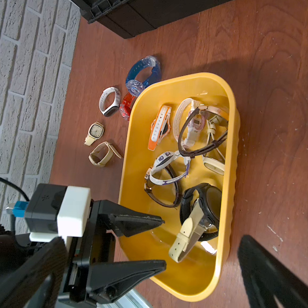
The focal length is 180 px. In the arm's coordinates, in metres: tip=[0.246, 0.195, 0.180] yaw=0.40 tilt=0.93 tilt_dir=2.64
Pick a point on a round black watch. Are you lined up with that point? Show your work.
Round black watch: at (208, 198)
Going straight down, the gripper lands at: (226, 220)
Error right in the picture ≈ -0.030 m
Error up in the picture ≈ 0.017 m
Picture right, in the arm's axes = (cos(yaw), sin(yaw)) = (cos(0.40), sin(0.40)) = (0.921, 0.389)
Picture up, in the arm's axes = (-sin(yaw), cos(yaw)) = (-0.389, 0.921)
Move = error right · picture right + error up · picture up = -0.030 · (0.921, 0.389) + 0.017 · (-0.389, 0.921) = (-0.034, 0.004) m
New position = tip + move = (0.246, 0.195) + (-0.034, 0.004) = (0.212, 0.199) m
Distance to move = √((-0.034)² + 0.004²) = 0.034 m
Lined up (within 0.02 m)? 0.034 ≥ 0.02, so no
